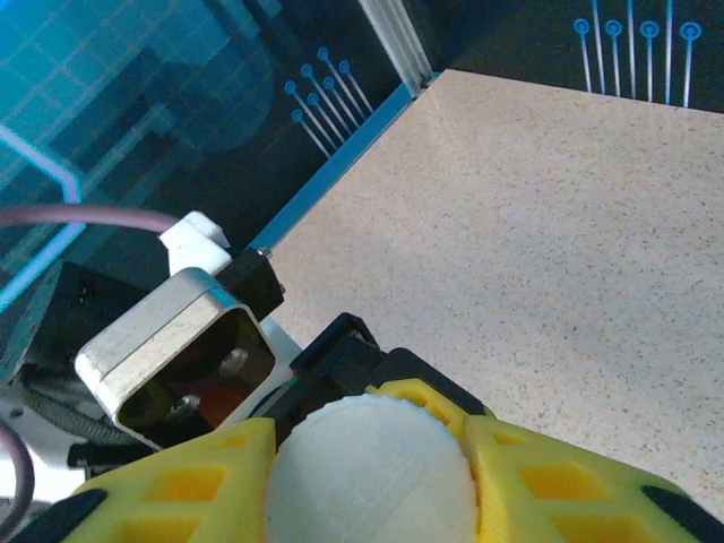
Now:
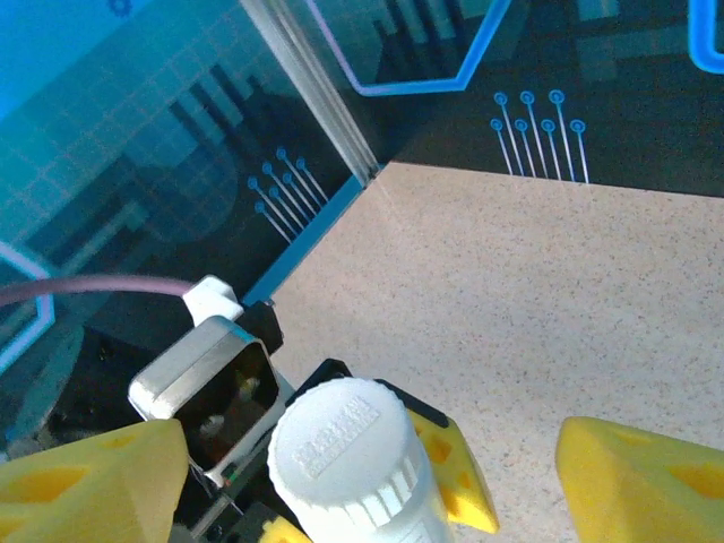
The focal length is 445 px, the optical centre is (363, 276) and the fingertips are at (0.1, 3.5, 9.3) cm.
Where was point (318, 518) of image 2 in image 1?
out of view
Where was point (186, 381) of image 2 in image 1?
[141, 360]
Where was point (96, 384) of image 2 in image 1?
[75, 329]
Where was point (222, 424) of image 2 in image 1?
[197, 406]
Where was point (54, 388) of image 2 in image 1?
[28, 333]
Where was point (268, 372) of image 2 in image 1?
[260, 341]
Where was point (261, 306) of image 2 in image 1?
[253, 253]
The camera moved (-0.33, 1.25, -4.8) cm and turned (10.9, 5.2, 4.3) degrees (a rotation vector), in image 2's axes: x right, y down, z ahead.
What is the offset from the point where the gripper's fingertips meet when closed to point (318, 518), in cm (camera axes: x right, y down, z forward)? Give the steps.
Match in image 1: out of view, so can't triangulate
Depth by eye ≈ 10.6 cm
Right of the camera = (x - centre x) * depth / focal length = (318 - 363) * 10.6 / 445 = -1.1 cm
Down from the camera = (y - centre y) * depth / focal length = (518 - 276) * 10.6 / 445 = 5.8 cm
From the fingertips = (right, down, depth) - fingertips = (-1.1, 5.8, 10.6) - (0.1, 3.5, 9.3) = (-1.2, 2.3, 1.3) cm
If I closed now, would that point be between the fingertips? no
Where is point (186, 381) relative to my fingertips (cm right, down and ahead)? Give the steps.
Match in image 1: (141, 360)
Lens distortion: small
With the camera's turn undone = (141, 360) rotated by (-10.9, -5.2, -4.3) degrees = (83, 480)
Shift in x = 83 - 186 = -103 px
Pixels from centre = 83 - 363 = -280 px
Depth = (focal length * move right - pixels from centre * move ahead) / shift = (445 * (-0.33) - (-280) * (-4.8)) / (-103) = (-146.85 - 1344) / (-103) = -1490.85 / (-103) = 14.5 cm
Right of the camera = (x - centre x) * depth / focal length = (186 - 363) * 14.5 / 445 = -5.8 cm
Down from the camera = (y - centre y) * depth / focal length = (381 - 276) * 14.5 / 445 = 3.4 cm
From the fingertips = (right, down, depth) - fingertips = (-5.8, 3.4, 14.5) - (0.1, 3.5, 9.3) = (-5.9, -0.1, 5.2) cm
If I closed now, would that point be between the fingertips? no
